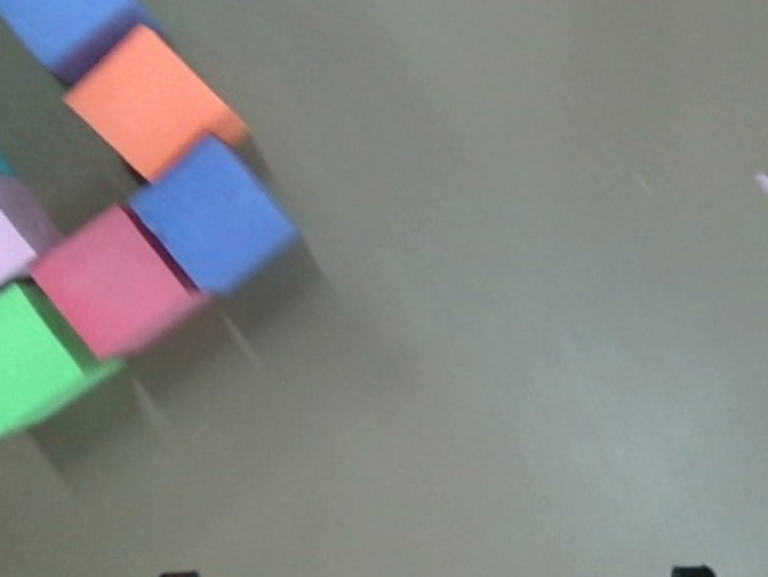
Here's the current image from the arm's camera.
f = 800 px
Give me the depth of the cube seen at (142, 99).
=> 42.9 centimeters
Ignore everything else; how wide is the blue-purple block seen at (210, 212)?
=> 6.1 centimeters
Would the cube seen at (142, 99) go between two walls 3 centimeters apart?
=> no
